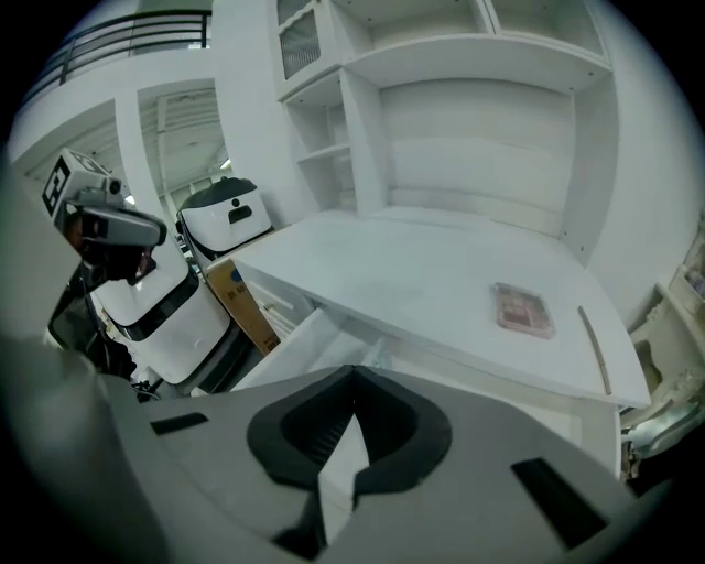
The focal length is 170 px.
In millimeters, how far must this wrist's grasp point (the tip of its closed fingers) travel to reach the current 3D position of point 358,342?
229

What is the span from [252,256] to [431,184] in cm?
68.1

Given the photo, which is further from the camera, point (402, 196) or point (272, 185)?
point (272, 185)

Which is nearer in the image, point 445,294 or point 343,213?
point 445,294

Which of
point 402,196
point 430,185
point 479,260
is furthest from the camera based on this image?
point 402,196

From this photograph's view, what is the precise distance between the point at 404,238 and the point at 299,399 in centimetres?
39.6

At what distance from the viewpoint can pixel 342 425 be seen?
0.083 m

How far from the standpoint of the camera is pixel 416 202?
617mm

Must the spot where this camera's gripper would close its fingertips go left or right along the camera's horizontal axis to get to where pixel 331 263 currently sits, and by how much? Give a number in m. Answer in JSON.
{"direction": "left", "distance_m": 0.039}

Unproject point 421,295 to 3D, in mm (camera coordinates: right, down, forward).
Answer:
(97, 18, 227)

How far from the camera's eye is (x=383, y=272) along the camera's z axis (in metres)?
0.283

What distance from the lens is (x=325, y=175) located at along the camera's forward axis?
2.239 feet

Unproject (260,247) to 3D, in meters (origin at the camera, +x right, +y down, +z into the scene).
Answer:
(-0.301, -0.116, 0.491)

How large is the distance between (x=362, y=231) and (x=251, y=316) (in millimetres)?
803

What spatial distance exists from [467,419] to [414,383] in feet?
0.116

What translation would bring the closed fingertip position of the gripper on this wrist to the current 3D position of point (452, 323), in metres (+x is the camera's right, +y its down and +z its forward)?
(0.126, -0.004, 0.075)

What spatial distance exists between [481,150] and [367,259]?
1.888 feet

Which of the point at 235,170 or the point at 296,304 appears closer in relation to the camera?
the point at 296,304

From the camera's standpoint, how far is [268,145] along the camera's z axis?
2.910ft

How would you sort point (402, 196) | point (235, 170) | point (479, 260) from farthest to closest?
point (235, 170) > point (402, 196) > point (479, 260)

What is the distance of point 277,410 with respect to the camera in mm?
51

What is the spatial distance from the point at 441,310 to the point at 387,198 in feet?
2.042

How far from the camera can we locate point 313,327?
0.288 metres

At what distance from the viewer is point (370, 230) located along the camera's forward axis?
1.517 feet

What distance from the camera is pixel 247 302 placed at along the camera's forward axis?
2.687 ft

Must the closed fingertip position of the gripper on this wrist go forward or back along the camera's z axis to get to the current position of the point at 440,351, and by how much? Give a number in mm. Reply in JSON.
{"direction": "forward", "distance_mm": 64}

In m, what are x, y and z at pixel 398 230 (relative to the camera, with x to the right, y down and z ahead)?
(0.123, -0.145, 0.440)
